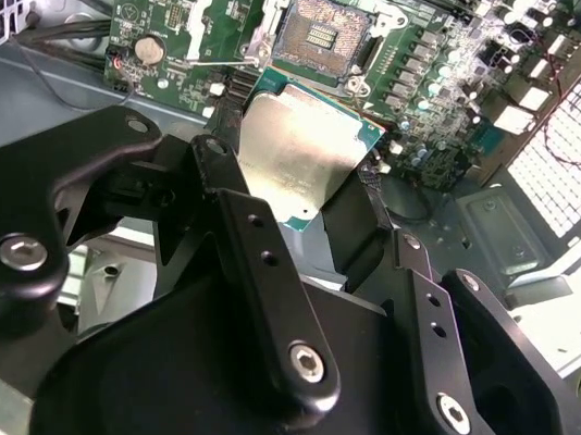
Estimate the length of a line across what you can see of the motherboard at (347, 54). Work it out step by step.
Actual size ≈ 31.4 cm
Endpoints: (122, 54), (570, 54)
Size in pixels = 570 - 122 = 448 px
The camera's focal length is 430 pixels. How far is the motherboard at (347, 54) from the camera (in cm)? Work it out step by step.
Distance from the camera = focal length * actual size / size in pixels = 430 * 31.4 / 448 = 30.1 cm
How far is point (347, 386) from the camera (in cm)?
7.1
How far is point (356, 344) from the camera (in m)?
0.081
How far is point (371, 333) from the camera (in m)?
0.085
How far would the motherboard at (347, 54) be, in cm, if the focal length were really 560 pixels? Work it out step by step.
Distance from the camera = focal length * actual size / size in pixels = 560 * 31.4 / 448 = 39.2 cm
